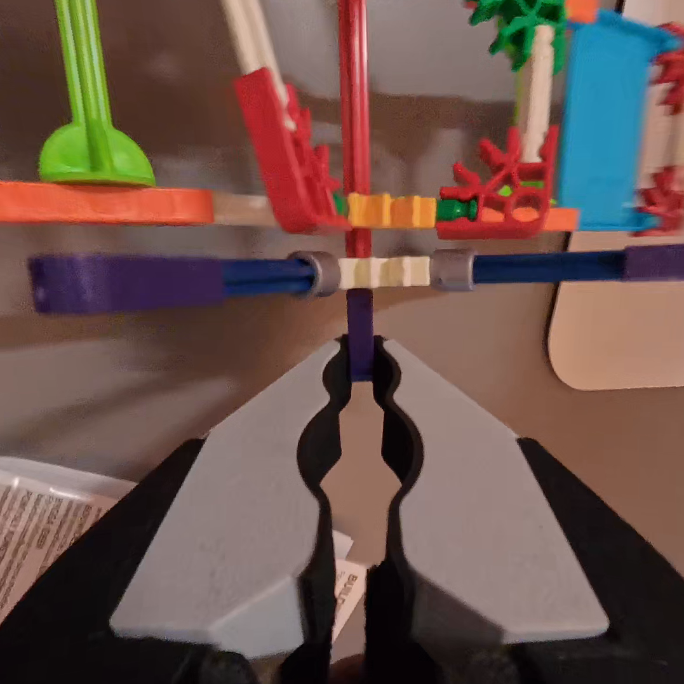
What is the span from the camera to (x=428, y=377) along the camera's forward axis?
11.1cm

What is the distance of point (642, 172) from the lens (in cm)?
21.0

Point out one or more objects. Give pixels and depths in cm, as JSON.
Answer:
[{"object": "short purple connector", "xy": [359, 329], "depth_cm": 12.8}, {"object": "white hub", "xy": [384, 270], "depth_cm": 11.7}, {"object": "central red rod", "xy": [352, 78], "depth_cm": 11.9}]

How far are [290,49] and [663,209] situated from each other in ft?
0.41

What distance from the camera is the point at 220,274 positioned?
0.10 metres

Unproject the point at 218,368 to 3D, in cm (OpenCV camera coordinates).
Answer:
(-4.3, 1.0, 17.9)

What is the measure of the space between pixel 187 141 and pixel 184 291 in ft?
0.29

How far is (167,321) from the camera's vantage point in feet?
0.56

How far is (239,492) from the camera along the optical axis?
3.21 inches

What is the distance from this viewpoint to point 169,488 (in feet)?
0.27

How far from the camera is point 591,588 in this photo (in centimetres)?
6.4

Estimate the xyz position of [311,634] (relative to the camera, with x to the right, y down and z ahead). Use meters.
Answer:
(-0.005, 0.044, 0.073)

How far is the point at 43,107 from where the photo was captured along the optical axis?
0.15 m
